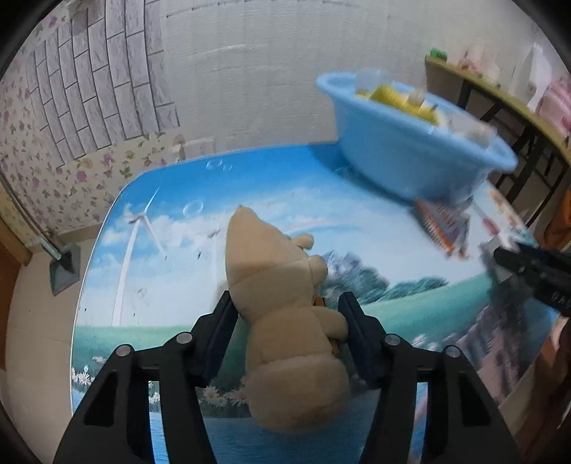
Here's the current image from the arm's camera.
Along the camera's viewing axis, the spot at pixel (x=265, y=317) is 9 centimeters out.
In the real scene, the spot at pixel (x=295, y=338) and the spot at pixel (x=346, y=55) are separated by 77 centimeters, point to point.
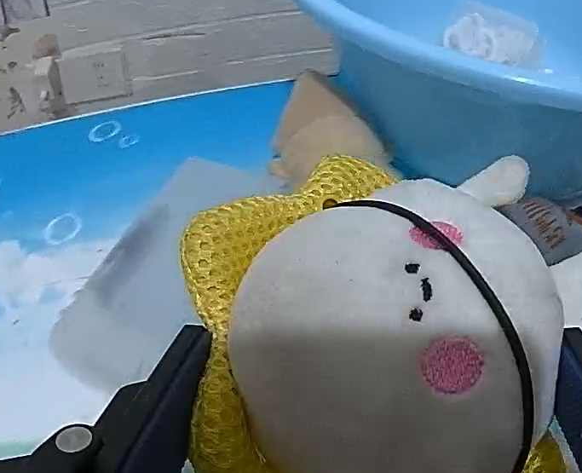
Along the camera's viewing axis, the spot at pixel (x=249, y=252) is 13 centimeters out.
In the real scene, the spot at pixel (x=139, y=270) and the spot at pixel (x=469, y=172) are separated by 15 centimeters, point to point.
